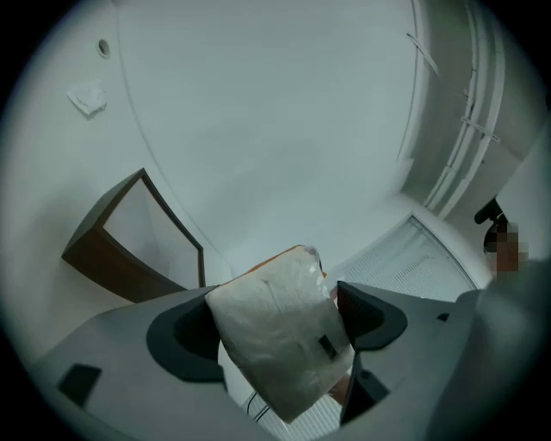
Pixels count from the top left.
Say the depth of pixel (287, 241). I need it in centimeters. Looks like 83.2 cm.
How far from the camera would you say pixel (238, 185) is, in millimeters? About 485 mm.
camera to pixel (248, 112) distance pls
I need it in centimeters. The depth is 33.1 cm.
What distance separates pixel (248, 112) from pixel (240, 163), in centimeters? Approximately 17.2 cm.
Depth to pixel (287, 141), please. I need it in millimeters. Depth: 445 mm.
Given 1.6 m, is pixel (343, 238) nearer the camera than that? Yes
